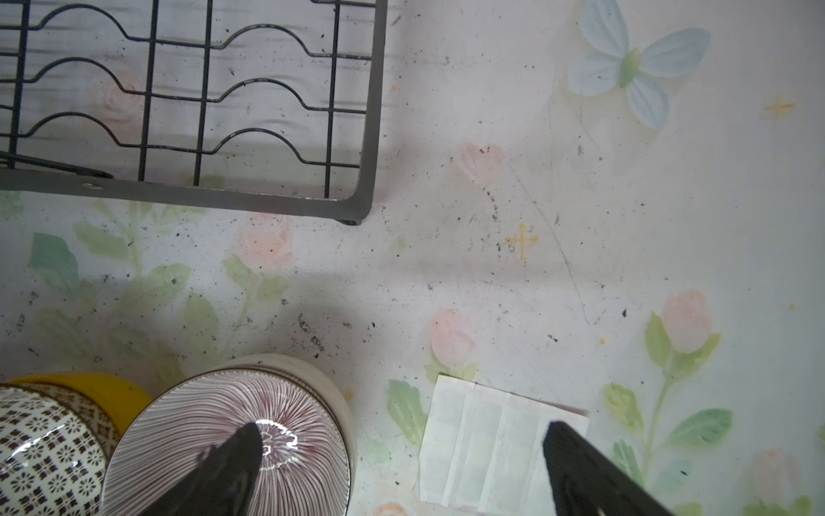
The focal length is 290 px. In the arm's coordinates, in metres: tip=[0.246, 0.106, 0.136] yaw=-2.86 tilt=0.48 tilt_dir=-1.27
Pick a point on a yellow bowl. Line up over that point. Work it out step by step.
Yellow bowl: pixel (121, 398)
Where the gripper would land: (403, 345)
Offset right in the picture ≈ -0.172 m
Offset up in the picture ≈ -0.018 m
Picture right, in the arm's axes = (cos(yaw), sin(yaw)) = (cos(-2.86), sin(-2.86)) = (-0.961, -0.278)
Picture up, in the arm's axes = (-sin(yaw), cos(yaw)) = (0.278, -0.961)
Move = offset right · picture right + offset up · picture up = -0.172 · (-0.961, -0.278) + (-0.018) · (0.278, -0.961) = (0.160, 0.065) m
Target = tip + move = (0.246, 0.106) + (0.160, 0.065) = (0.406, 0.171) m
Distance to move = √(0.160² + 0.065²) = 0.173 m
Already lined up (within 0.02 m)? 0.173 ≥ 0.02, so no
